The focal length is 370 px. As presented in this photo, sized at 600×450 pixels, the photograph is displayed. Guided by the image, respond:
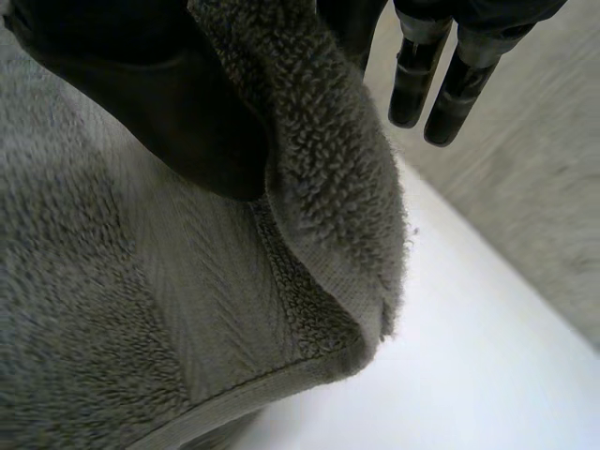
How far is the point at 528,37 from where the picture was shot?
21.66 inches

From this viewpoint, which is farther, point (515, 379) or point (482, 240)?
point (482, 240)

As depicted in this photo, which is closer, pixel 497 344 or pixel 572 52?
pixel 497 344

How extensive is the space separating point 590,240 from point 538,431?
32.0 cm

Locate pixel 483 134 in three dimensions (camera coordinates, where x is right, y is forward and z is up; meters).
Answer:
(0.304, 0.597, 0.142)

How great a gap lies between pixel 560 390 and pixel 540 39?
480mm

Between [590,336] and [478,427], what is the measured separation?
0.355 meters

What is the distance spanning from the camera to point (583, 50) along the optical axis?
0.509m

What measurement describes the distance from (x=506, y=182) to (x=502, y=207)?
0.132 feet

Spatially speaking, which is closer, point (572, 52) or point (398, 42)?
point (572, 52)

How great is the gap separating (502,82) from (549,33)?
84 millimetres

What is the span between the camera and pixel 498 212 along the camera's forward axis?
587mm

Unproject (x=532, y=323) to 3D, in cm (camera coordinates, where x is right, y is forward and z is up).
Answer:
(29.7, 46.1, -12.8)

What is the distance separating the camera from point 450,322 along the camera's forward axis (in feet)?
1.169

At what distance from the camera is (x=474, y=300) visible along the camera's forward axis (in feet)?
1.364

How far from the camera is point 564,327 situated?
509 millimetres

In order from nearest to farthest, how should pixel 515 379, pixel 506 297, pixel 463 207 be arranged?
pixel 515 379 → pixel 506 297 → pixel 463 207

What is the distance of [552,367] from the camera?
0.404 meters

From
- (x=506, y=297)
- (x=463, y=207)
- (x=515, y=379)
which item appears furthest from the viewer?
(x=463, y=207)

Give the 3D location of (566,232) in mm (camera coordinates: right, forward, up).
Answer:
(390, 528, -14)

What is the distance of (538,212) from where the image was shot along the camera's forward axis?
550 millimetres

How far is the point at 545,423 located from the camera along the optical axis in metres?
0.327

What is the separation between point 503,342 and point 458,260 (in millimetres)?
118
